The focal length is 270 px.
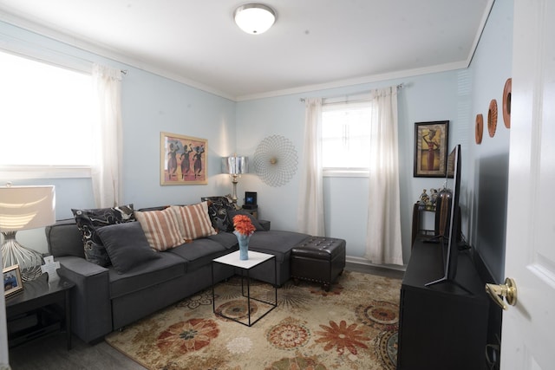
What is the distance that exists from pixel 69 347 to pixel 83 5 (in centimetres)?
261

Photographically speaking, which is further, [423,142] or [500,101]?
[423,142]

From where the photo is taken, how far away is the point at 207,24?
2.49 m

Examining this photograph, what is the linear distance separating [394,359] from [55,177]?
327cm

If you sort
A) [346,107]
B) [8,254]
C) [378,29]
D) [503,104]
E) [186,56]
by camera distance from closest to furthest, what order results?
[503,104], [8,254], [378,29], [186,56], [346,107]

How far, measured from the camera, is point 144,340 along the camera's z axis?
6.90ft

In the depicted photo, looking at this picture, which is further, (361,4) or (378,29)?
(378,29)

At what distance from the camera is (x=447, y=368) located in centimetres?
149

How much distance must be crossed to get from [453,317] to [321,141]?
302 cm

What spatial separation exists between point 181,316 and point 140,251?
2.26 feet

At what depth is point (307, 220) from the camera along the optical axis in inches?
169

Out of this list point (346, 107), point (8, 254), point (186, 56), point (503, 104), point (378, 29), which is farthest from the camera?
point (346, 107)

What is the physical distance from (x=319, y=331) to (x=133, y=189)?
2614mm

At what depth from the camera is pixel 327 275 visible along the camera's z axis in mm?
2920

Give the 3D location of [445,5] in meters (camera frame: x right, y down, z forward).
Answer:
(1.35, -1.44, 2.21)

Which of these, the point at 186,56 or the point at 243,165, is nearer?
the point at 186,56

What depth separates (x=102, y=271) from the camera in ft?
6.82

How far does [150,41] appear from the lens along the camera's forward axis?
2809 millimetres

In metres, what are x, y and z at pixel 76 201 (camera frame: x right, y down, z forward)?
(-2.04, 0.17, 2.79)

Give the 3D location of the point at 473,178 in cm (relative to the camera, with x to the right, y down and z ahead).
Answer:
(201, -6, 280)

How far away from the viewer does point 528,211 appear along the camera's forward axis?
0.69 metres

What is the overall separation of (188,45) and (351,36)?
1689 mm

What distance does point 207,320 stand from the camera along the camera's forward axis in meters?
2.41
